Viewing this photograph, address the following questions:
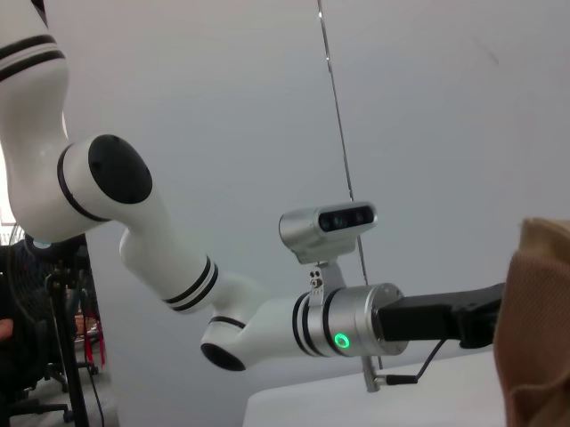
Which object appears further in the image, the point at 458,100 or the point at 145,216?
the point at 458,100

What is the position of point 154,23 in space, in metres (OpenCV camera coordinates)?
(-0.196, -0.275, 0.780)

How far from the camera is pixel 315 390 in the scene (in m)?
0.78

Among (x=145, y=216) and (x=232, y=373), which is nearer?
(x=145, y=216)

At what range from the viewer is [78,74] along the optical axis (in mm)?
782

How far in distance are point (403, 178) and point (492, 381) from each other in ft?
0.99

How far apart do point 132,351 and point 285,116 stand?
42.3 cm

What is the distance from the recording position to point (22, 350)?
257.0cm

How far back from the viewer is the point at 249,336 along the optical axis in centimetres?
54.0

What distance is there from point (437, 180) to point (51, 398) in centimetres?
288.5

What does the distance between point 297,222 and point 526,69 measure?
1.668 ft

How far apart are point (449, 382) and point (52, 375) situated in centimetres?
290.0

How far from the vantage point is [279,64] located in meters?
0.79

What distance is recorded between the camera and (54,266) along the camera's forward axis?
1496mm

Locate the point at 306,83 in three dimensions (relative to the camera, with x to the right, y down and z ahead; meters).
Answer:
(0.023, -0.193, 0.789)

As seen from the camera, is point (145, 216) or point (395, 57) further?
point (395, 57)

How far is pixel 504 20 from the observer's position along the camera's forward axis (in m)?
0.79

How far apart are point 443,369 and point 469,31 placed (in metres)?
0.49

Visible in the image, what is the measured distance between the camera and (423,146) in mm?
798

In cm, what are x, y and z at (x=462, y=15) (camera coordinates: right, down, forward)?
(24.8, -28.8, 78.6)

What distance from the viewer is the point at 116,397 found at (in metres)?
0.83
